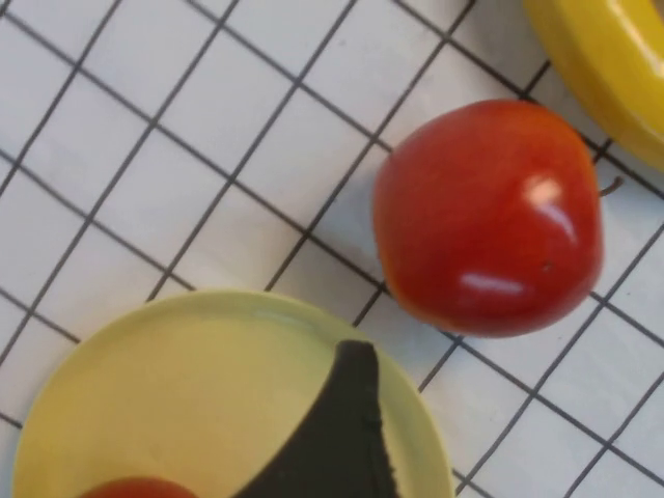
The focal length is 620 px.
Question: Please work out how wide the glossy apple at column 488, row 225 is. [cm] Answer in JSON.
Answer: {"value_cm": 7.0}

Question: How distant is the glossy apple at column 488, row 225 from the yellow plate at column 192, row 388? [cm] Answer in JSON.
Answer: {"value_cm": 15.8}

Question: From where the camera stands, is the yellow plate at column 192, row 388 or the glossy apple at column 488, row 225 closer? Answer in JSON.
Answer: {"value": "glossy apple"}

